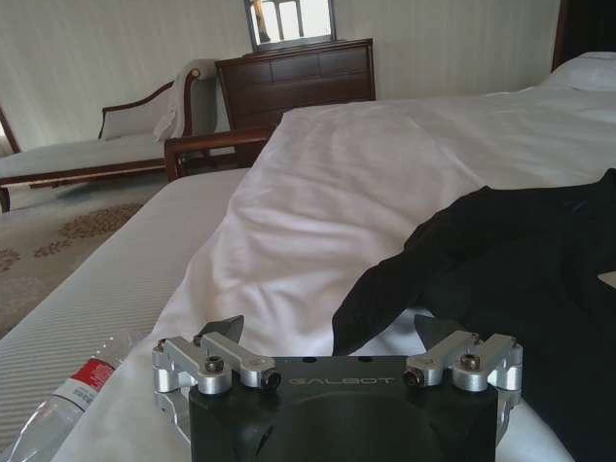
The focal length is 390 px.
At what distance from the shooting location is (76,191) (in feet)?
11.090

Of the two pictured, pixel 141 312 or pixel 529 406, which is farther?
pixel 141 312

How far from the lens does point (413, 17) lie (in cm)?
312.2

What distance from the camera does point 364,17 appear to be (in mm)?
3127

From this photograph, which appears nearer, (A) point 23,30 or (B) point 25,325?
(B) point 25,325

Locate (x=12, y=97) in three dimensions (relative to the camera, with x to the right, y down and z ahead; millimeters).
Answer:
(-2628, -1185, 3409)

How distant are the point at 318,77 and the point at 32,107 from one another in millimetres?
2610

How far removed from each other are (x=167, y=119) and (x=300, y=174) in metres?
2.494

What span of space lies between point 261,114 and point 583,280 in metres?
2.894

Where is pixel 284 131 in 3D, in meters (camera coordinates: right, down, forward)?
(-0.075, -0.318, 1.237)

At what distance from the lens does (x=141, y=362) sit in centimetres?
30.3

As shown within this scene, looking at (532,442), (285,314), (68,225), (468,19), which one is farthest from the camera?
(468,19)

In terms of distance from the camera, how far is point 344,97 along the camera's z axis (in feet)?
9.660

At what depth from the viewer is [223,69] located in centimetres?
287.9

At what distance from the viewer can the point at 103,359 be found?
484 millimetres

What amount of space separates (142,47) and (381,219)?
3.468 metres

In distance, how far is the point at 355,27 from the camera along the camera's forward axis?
315.9cm

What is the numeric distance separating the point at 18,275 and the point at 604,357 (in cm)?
241.3

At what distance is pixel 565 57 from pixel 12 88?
4705 millimetres

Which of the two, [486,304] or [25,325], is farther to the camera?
[25,325]

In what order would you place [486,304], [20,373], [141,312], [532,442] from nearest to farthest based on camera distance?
[532,442]
[486,304]
[20,373]
[141,312]

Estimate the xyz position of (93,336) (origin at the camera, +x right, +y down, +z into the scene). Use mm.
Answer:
(-369, 181, 656)

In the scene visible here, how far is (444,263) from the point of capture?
0.325m
